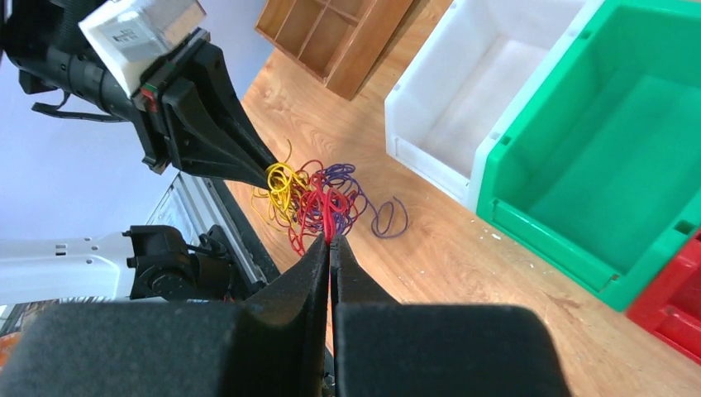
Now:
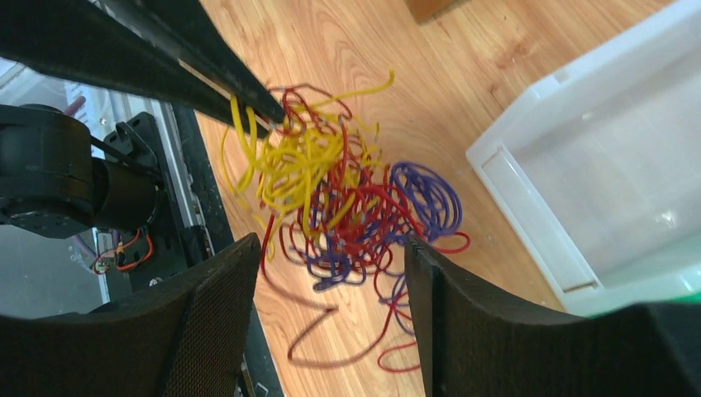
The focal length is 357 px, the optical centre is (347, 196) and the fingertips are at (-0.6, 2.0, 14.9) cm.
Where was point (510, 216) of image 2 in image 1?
[418, 172]
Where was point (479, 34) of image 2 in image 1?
[383, 89]
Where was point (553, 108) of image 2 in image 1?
[412, 105]
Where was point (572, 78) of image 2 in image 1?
[403, 85]
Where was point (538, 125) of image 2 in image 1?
[415, 118]
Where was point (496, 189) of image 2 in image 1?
[407, 163]
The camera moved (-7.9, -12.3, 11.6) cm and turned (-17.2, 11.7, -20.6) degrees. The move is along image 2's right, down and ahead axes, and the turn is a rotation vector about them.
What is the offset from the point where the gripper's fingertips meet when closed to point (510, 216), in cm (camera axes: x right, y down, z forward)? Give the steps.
Same point in image 1: (418, 172)
Lens distortion: small
Corrected for the turn = (418, 172) rotated by (17.2, -11.7, 20.6) degrees = (371, 78)
Shift in x = 371 - 510 = -139 px
Pixels from centre = 371 - 347 = 24 px
Depth = (focal length * move right - pixels from centre * move ahead) / shift = (357 * (-7.9) - 24 * 11.6) / (-139) = (-2820.3 - 278.4) / (-139) = -3098.7 / (-139) = 22.3 cm
Right of the camera = (x - centre x) * depth / focal length = (510 - 347) * 22.3 / 357 = 10.2 cm
Down from the camera = (y - centre y) * depth / focal length = (216 - 196) * 22.3 / 357 = 1.2 cm
From the fingertips = (right, down, depth) - fingertips = (10.2, 1.2, 22.3) - (-0.6, 2.0, 14.9) = (10.8, -0.8, 7.4) cm
If I closed now, would that point be between the fingertips? no
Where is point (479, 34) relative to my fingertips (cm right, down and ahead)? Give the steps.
Same point in image 1: (383, 89)
Lens distortion: small
Corrected for the turn = (383, 89) rotated by (17.2, -11.7, 20.6) degrees = (372, -29)
Shift in x = 372 - 479 = -107 px
Pixels from centre = 372 - 347 = 25 px
Depth = (focal length * move right - pixels from centre * move ahead) / shift = (357 * (-7.9) - 25 * 11.6) / (-107) = (-2820.3 - 290) / (-107) = -3110.3 / (-107) = 29.1 cm
Right of the camera ≈ 10.9 cm
Down from the camera ≈ -13.3 cm
From the fingertips = (right, down, depth) - fingertips = (10.9, -13.3, 29.1) - (-0.6, 2.0, 14.9) = (11.5, -15.3, 14.2) cm
If I closed now, would that point be between the fingertips? no
